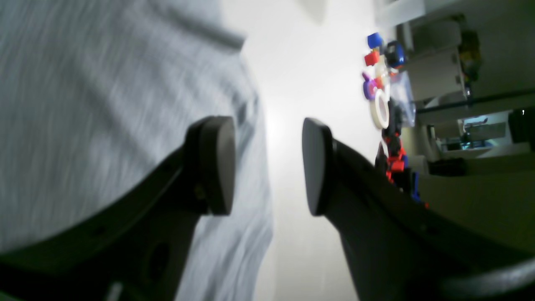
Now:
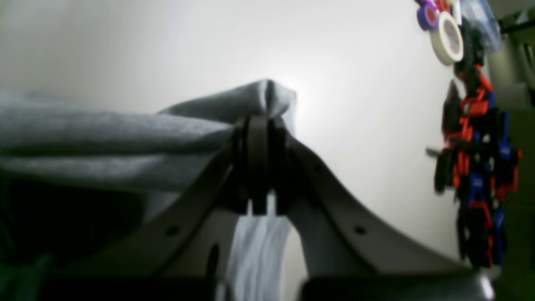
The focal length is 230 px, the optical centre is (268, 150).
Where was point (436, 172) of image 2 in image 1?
hidden
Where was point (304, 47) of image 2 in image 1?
[289, 88]
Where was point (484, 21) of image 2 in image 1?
[405, 101]
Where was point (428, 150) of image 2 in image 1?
hidden
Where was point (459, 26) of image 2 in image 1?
[387, 102]
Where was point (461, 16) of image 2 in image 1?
[389, 95]
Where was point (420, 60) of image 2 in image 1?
[362, 121]
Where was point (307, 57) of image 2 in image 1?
[291, 97]
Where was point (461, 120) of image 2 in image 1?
[387, 173]
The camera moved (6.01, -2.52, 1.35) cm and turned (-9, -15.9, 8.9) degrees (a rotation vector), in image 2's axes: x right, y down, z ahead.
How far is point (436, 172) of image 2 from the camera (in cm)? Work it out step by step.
In image 1: hidden, so can't triangulate
Depth by eye ≈ 47.3 cm
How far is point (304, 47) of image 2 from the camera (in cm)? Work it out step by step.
In image 1: (289, 88)
Lens distortion: small
With the camera's turn undone = (289, 88) rotated by (9, 15.9, -8.9) degrees = (346, 33)
Shift in x = 346 − 304 = 42 px
Pixels from centre = 346 − 268 = 78 px
Depth = (focal length × move right − pixels from centre × move ahead) / shift = (230 × 6.01 − 78 × 1.35) / 42 = (1382.3 − 105.3) / 42 = 1277 / 42 = 30.4 cm
